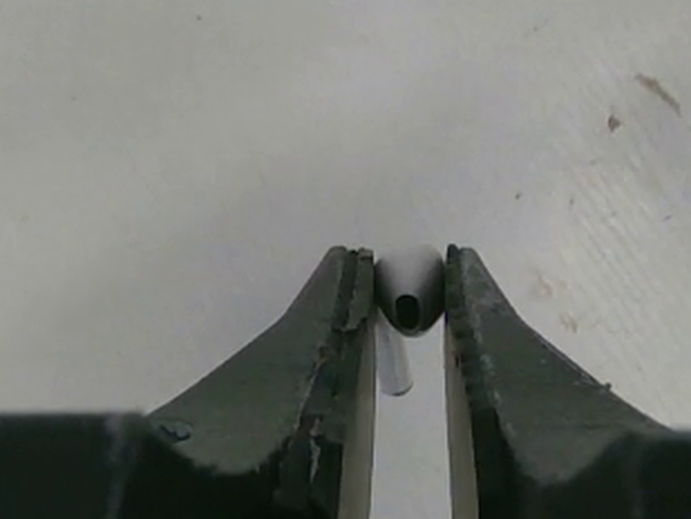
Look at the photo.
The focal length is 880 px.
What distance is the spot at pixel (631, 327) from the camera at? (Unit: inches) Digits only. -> 10
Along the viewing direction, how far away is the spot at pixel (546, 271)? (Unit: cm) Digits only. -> 26
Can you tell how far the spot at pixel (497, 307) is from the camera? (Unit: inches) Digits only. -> 4
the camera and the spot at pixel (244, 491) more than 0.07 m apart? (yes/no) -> no
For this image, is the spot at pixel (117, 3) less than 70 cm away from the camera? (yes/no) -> yes
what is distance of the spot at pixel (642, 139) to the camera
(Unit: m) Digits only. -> 0.25
